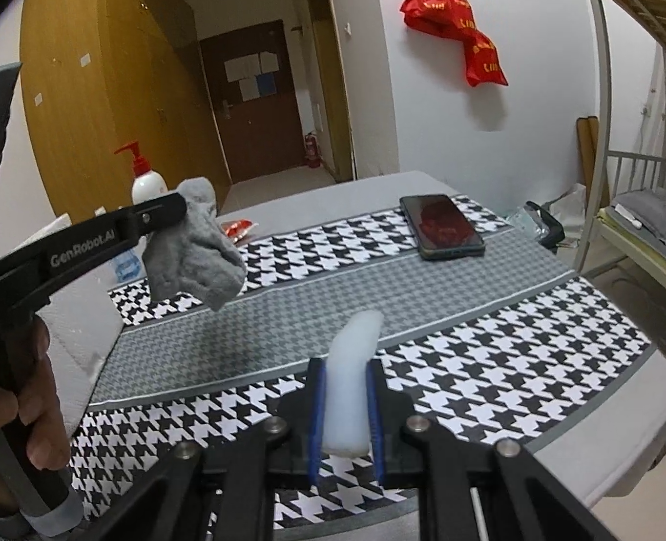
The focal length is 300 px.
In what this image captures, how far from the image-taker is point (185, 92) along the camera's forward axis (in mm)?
2159

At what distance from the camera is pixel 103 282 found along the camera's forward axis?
1.412ft

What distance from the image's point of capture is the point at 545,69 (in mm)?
1102

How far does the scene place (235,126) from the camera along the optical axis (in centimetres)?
334.8

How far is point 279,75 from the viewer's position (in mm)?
3113

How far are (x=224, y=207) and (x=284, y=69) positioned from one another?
1903 mm

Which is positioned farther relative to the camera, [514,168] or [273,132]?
[273,132]

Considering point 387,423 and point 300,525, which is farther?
point 300,525

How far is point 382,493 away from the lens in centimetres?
13.5

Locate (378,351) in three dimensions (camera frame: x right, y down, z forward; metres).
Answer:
(0.036, 0.063, 0.226)

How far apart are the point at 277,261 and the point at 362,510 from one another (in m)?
0.291

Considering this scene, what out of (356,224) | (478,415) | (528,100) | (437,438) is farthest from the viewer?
(528,100)

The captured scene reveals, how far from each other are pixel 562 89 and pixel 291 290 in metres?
2.039

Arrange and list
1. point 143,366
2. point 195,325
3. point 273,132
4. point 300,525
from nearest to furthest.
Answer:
point 300,525, point 143,366, point 195,325, point 273,132

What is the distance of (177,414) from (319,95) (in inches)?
122.90

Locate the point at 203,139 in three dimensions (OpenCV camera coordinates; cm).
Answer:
(-132.5, -135.2, 266.2)

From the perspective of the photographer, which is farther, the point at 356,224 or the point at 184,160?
the point at 184,160

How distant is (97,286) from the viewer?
0.272 meters

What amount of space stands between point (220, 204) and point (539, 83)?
3.002m

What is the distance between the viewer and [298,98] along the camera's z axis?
332.5 centimetres

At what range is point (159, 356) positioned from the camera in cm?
26.0

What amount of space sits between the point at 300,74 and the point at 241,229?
11.938 feet

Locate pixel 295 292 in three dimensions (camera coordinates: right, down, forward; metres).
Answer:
(-0.039, 0.023, 0.308)
